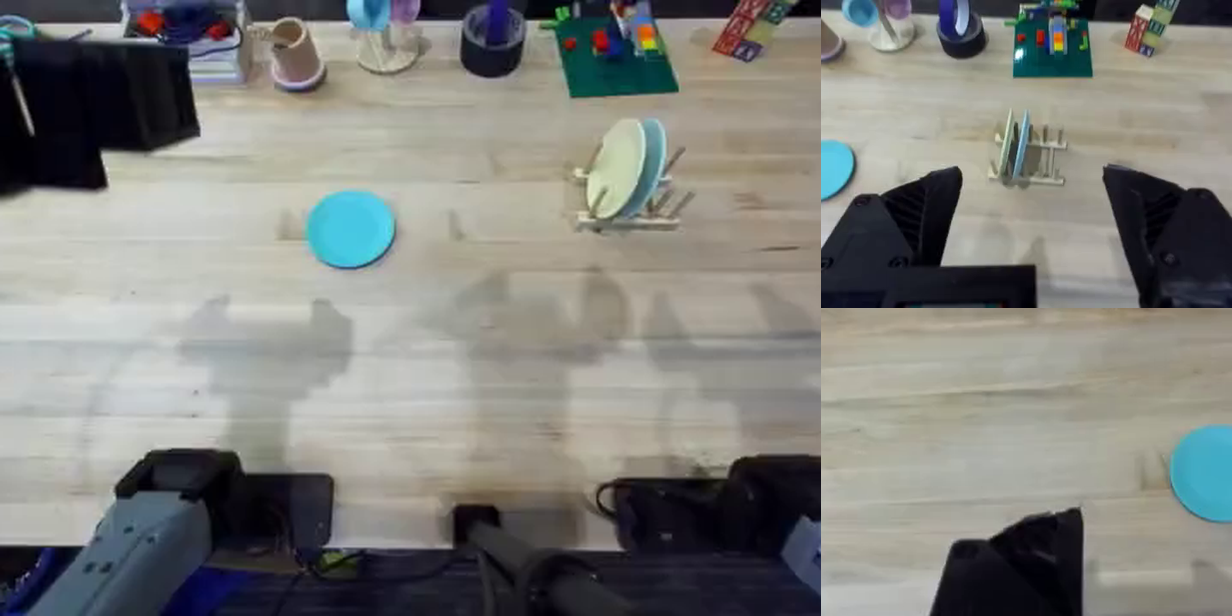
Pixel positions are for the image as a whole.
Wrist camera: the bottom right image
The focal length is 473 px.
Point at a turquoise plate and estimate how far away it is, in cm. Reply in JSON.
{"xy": [1222, 473], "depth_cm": 53.9}
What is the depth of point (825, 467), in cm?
56.8
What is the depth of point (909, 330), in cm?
61.3
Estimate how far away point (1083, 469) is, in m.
0.553
